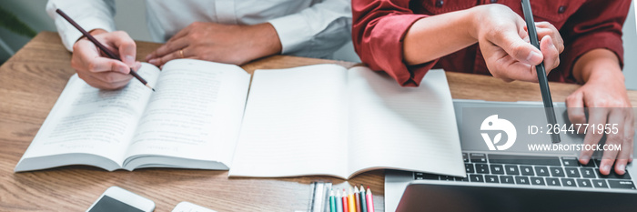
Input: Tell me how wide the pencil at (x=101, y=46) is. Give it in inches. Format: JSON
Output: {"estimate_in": 0.3}
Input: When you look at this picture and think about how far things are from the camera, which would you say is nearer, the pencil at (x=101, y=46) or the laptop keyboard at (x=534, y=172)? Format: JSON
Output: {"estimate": "laptop keyboard"}
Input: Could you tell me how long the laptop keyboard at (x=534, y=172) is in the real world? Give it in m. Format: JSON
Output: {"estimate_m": 0.250}
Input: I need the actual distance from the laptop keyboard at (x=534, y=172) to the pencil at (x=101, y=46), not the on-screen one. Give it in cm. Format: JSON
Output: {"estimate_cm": 58.1}
